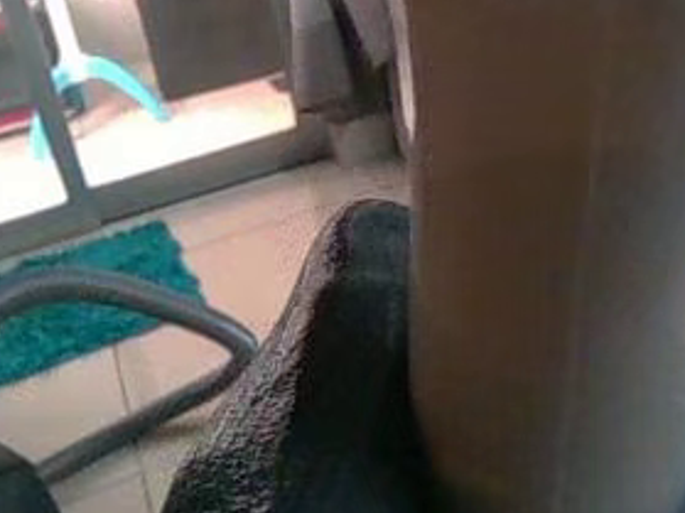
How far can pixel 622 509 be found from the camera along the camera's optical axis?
0.200ft

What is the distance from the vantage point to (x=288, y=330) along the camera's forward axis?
0.07 m

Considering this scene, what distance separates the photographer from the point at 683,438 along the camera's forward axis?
6.0 cm

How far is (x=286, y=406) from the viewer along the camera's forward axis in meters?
0.07

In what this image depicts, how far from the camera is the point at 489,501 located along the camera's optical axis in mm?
64

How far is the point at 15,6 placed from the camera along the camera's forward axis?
5.305 ft

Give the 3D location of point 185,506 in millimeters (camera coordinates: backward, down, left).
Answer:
(-67, 16, 10)

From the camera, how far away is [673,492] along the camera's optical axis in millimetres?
62

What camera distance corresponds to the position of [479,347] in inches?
2.44

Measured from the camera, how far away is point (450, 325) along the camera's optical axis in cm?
6.3
